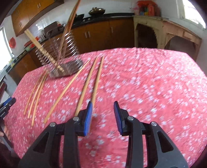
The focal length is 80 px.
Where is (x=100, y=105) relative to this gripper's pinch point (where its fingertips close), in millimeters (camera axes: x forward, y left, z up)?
(28, 6, -7)

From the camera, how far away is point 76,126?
66 mm

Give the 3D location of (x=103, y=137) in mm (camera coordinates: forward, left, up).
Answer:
(114, 0, -91)

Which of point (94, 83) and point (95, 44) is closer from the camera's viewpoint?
point (94, 83)

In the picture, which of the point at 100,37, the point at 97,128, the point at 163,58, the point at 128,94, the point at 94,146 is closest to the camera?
the point at 94,146

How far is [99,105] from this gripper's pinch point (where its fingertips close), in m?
0.031

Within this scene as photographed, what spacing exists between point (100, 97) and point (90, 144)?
102 mm

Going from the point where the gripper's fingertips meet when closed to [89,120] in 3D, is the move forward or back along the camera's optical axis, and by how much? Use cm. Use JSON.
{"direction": "back", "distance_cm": 4.3}

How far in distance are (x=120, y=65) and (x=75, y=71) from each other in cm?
14.0

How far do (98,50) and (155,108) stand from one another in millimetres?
1343

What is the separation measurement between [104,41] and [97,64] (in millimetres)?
1115

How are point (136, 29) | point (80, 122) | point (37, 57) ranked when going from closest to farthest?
1. point (80, 122)
2. point (136, 29)
3. point (37, 57)

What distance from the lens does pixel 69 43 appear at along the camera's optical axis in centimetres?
17.9

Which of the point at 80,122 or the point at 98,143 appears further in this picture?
the point at 98,143

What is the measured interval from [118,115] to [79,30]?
1.324 m

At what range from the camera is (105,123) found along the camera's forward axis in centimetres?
13.2

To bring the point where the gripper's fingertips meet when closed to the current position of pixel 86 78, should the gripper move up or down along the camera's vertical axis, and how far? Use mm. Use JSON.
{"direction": "up", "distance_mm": 53}

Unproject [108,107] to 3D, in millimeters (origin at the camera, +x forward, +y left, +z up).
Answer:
(152, -10, -46)

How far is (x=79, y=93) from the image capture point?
0.189 meters

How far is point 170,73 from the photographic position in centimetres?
18.1

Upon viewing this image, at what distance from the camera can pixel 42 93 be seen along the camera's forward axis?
21.3cm

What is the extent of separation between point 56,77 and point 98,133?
23.2 centimetres

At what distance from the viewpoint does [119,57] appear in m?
0.268

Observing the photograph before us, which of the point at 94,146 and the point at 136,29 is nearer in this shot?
the point at 94,146

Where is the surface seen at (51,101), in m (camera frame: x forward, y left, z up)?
(0.184, 0.145, -0.048)

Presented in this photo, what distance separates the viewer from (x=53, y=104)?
0.578ft

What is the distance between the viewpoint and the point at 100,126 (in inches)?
5.04
